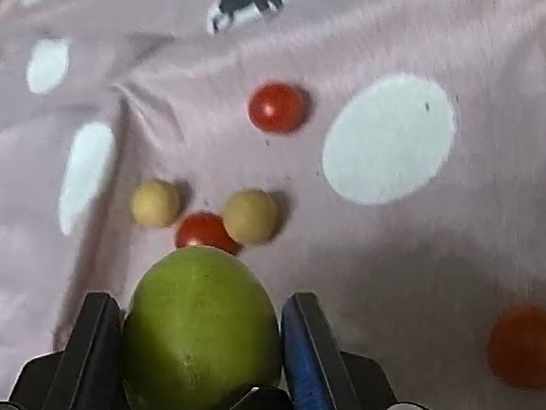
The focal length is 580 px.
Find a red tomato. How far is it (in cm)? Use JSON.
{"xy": [275, 106], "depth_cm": 29.3}
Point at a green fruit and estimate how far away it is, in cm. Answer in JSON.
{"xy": [201, 323], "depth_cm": 10.6}
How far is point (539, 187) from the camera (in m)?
0.200
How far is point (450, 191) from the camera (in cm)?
22.9
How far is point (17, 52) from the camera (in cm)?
55.2
